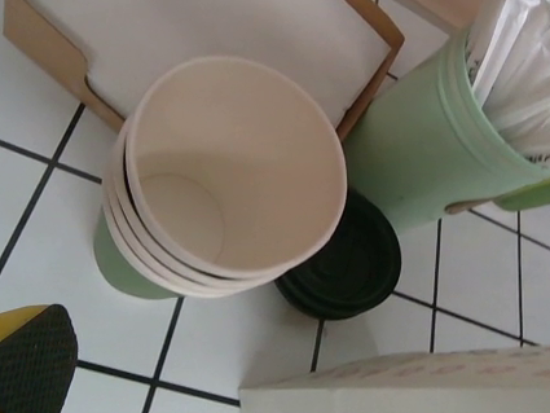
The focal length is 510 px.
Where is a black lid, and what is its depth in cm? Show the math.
Position in the image: (351, 275)
Edges: (312, 314), (387, 221)
Span in the image = √((387 - 312)² + (314 - 221)²) = 119 px
True span ≈ 8.4 cm
Depth = focal length × true span / span in the image = 510 × 8.4 / 119 = 36.0 cm
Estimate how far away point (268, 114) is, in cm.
22.9
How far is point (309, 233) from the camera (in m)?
0.207
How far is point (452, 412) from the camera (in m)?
0.167
